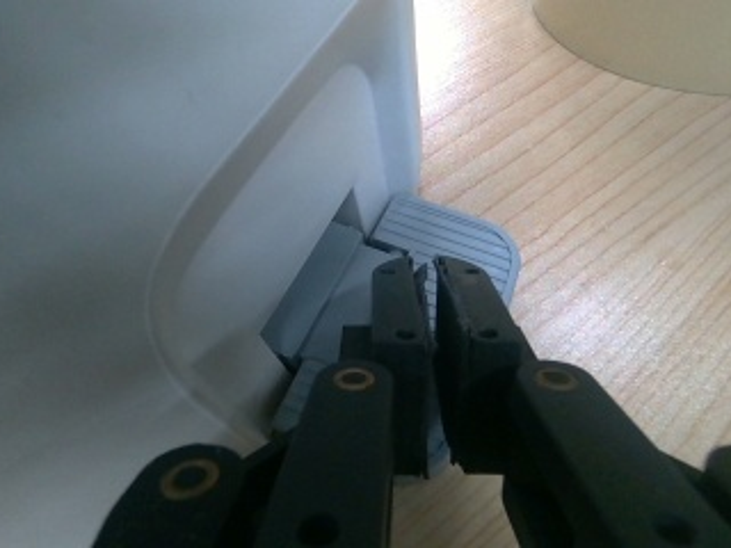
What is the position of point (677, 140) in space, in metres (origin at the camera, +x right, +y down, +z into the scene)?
(0.095, -0.041, 0.149)

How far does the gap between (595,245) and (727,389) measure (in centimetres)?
4.6

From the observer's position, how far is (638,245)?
0.132 meters

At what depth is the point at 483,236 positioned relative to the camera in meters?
0.117

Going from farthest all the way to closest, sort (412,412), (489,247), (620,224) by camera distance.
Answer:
(620,224), (489,247), (412,412)

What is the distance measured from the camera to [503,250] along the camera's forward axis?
117 millimetres

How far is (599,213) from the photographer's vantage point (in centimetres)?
14.0

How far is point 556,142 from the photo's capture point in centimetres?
15.6

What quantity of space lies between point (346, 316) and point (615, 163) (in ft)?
0.331

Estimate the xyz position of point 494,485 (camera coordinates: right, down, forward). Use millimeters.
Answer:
(28, 46, 108)

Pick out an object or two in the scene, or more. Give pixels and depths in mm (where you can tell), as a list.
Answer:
- bin (99, 229)
- grey pedal (462, 236): 118 mm

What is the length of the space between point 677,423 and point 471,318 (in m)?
0.065

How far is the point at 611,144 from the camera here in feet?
0.497

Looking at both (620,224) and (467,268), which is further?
(620,224)

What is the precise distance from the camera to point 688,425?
0.108m

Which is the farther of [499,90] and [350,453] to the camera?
[499,90]

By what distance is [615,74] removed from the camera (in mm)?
167
